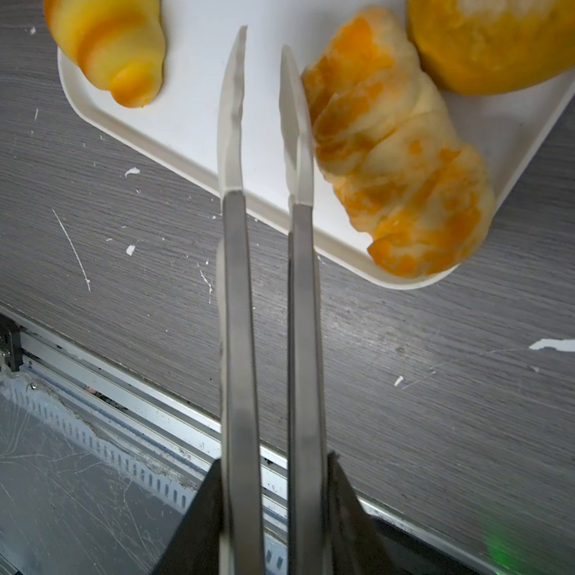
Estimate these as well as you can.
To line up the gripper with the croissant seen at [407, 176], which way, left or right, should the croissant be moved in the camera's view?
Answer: left
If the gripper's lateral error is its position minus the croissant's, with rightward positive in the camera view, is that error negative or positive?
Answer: negative
